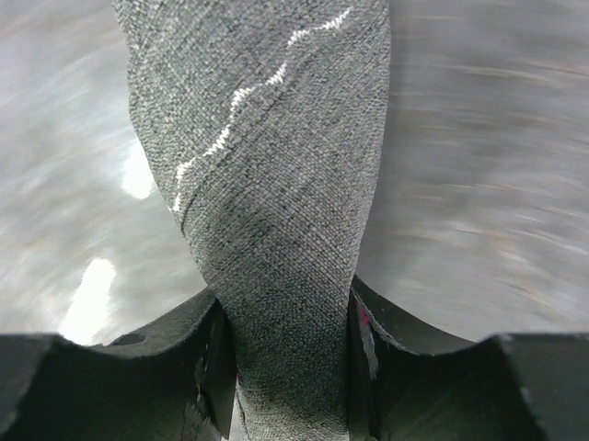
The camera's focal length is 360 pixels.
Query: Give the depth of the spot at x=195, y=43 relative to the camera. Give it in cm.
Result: 7.8 cm or so.
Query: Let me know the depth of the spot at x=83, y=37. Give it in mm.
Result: The depth is 121 mm.
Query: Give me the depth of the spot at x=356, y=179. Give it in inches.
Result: The camera is 3.8 in from the spot at x=356, y=179.
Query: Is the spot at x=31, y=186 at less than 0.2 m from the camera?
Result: Yes
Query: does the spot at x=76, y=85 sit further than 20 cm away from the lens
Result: No
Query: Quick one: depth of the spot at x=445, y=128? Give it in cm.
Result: It's about 12.8 cm away.
